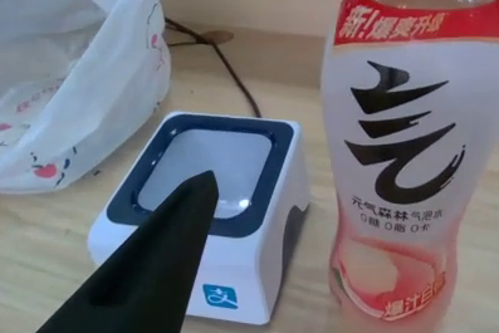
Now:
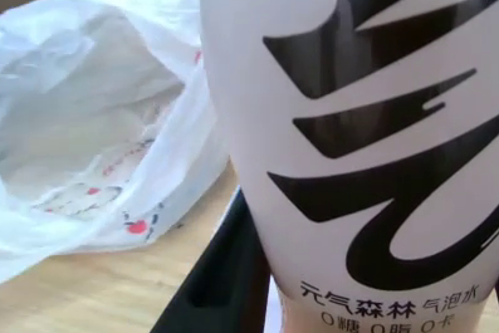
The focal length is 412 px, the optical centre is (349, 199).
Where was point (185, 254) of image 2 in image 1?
[99, 202]
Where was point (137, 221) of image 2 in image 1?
[47, 165]
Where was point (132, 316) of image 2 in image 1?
[35, 262]
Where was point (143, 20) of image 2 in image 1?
out of view
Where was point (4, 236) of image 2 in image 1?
out of view
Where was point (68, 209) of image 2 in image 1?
out of view
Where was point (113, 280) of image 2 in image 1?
[18, 225]
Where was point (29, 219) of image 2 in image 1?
out of view
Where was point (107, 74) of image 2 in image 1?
out of view
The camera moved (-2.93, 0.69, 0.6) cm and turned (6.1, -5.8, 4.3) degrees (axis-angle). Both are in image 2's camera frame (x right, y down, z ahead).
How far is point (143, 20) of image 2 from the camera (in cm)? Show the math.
In image 1: out of view, so can't triangulate
Depth by eye ~ 37.8 cm
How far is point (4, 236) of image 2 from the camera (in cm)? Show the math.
In image 1: out of view, so can't triangulate
Depth by eye ~ 33.0 cm
